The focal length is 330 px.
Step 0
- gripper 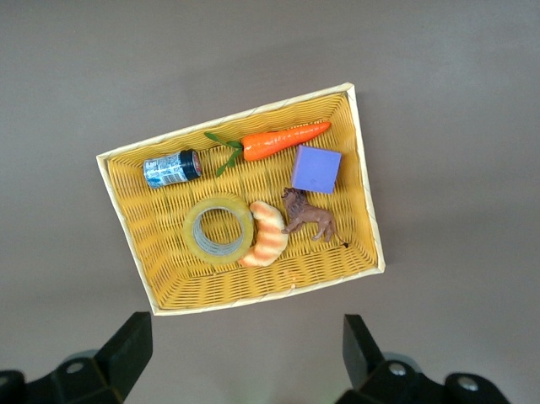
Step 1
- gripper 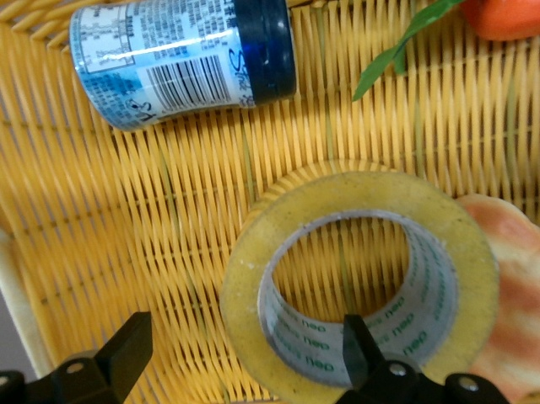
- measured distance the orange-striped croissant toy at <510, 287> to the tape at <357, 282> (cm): 7
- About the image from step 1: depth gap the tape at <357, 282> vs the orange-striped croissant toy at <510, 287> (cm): 4
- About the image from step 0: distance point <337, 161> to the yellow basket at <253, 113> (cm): 14
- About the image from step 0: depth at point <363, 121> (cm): 52
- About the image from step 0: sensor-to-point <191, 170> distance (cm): 50
